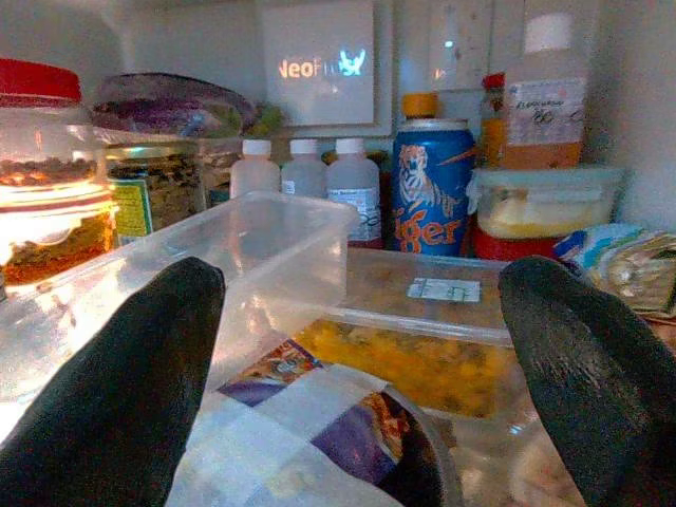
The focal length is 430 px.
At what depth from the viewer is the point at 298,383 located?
0.203 metres

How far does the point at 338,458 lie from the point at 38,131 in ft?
0.953

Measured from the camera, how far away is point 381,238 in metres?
0.385

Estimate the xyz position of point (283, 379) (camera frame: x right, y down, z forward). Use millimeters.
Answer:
(-25, 65, 208)

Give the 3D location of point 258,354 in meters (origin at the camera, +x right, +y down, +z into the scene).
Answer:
(-0.041, 0.058, 0.228)

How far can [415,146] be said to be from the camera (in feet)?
1.111

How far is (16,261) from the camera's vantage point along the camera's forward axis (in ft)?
0.844

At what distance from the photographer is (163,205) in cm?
29.8

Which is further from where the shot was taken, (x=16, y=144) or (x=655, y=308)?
(x=16, y=144)

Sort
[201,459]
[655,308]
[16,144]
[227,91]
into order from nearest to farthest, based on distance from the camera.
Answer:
[201,459] < [655,308] < [16,144] < [227,91]

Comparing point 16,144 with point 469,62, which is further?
point 469,62

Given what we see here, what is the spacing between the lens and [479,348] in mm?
216

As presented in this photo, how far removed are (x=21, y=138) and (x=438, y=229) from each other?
1.000ft

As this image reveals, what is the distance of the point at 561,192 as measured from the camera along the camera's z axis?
0.287m

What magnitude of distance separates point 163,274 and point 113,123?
12.53 inches

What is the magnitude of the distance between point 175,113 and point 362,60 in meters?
0.205

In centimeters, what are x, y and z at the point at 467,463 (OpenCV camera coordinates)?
(5.3, 8.8, 17.2)

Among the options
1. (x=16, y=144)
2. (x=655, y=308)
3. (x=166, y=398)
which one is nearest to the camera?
(x=166, y=398)

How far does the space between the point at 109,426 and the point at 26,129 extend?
31.4 centimetres

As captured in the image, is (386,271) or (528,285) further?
(386,271)

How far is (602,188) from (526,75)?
0.098 meters

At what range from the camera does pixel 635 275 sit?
21.7cm

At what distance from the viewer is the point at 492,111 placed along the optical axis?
366 mm
